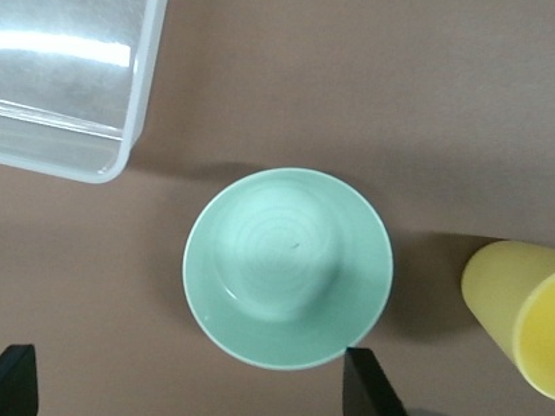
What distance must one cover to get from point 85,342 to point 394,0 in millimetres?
297

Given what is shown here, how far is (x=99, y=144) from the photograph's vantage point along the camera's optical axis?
1.010 feet

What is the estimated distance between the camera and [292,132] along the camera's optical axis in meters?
0.33

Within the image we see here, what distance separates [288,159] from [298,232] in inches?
1.87

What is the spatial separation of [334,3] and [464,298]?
8.23 inches

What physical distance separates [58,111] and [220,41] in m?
0.11

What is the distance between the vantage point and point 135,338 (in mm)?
348

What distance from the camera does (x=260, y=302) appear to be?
0.35 meters

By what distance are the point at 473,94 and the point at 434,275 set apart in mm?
120

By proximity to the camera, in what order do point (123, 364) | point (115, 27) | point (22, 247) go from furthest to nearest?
point (123, 364) > point (22, 247) > point (115, 27)

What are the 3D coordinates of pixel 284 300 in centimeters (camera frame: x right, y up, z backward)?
(0.4, -6.1, -35.1)

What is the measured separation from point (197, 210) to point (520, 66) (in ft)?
0.73

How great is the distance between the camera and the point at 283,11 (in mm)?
315

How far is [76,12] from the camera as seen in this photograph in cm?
30.1

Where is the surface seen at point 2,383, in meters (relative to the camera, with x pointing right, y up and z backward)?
(-0.068, -0.043, -0.124)

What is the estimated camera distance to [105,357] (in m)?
0.35

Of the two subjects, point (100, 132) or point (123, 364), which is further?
point (123, 364)

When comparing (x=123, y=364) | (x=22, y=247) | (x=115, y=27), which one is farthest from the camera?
(x=123, y=364)

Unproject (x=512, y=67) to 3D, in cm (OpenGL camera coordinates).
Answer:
(14.6, 8.8, -33.8)

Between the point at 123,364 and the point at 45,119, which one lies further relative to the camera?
the point at 123,364

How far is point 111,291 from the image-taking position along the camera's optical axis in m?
0.34

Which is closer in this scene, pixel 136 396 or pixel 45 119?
pixel 45 119

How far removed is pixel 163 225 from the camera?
0.34 metres
